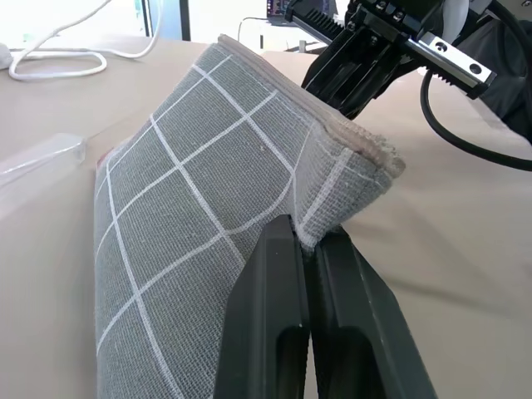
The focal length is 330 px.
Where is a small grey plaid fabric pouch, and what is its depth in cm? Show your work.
Location: (241, 150)
Edge pixels: (96, 348), (313, 96)
Apparent span = √((313 − 96)² + (348 − 96)²) = 333 px
Actual span ≈ 12.0 cm
Distance from the camera = focal length × actual span ÷ apparent span = 330 × 12.0 ÷ 333 = 11.9 cm
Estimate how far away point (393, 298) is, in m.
0.06
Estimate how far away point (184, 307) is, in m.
0.10
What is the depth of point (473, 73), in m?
0.16
